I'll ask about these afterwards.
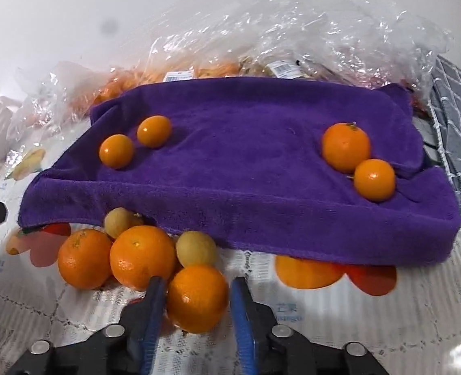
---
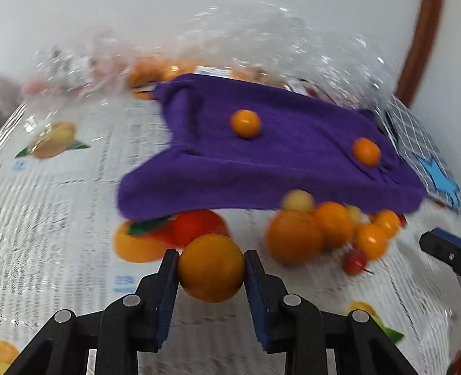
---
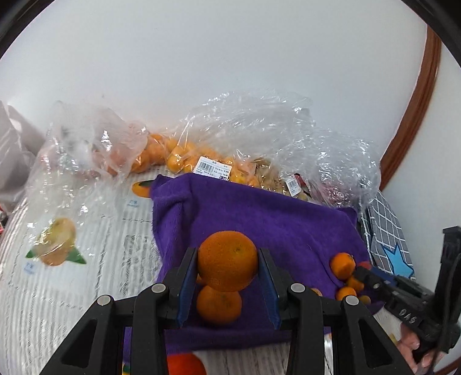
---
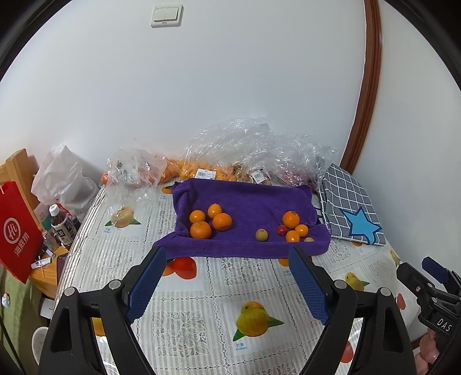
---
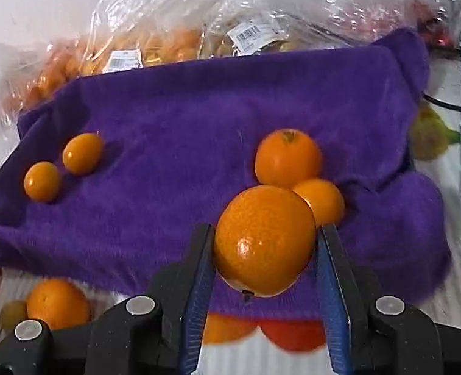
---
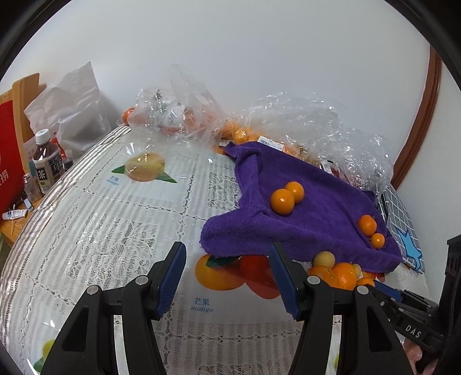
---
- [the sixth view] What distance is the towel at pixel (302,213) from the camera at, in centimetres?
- The depth of the towel at pixel (302,213) is 24.9 cm.
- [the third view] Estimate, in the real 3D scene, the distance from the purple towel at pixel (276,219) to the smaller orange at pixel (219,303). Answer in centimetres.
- The distance from the purple towel at pixel (276,219) to the smaller orange at pixel (219,303) is 19.0 cm.
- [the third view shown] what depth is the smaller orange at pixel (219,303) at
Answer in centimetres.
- Relative to the camera, the smaller orange at pixel (219,303) sits at a depth of 13.4 cm.
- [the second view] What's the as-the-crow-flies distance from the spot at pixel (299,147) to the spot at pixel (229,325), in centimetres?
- The distance from the spot at pixel (299,147) to the spot at pixel (229,325) is 22.3 cm.
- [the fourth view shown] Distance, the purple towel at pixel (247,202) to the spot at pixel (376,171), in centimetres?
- From the purple towel at pixel (247,202) to the spot at pixel (376,171) it is 59.1 cm.
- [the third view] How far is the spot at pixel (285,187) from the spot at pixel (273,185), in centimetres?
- The vector from the spot at pixel (285,187) to the spot at pixel (273,185) has a length of 2.3 cm.
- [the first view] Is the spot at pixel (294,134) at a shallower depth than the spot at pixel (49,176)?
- No.
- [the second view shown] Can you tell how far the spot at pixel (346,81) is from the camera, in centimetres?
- The depth of the spot at pixel (346,81) is 40.0 cm.
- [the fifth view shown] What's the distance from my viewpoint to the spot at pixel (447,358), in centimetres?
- The spot at pixel (447,358) appears at a camera distance of 6.5 cm.
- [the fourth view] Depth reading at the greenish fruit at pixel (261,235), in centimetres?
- The depth of the greenish fruit at pixel (261,235) is 35.1 cm.
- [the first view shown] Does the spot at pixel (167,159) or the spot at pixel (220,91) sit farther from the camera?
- Of the spot at pixel (167,159) and the spot at pixel (220,91), the one with the larger depth is the spot at pixel (220,91).
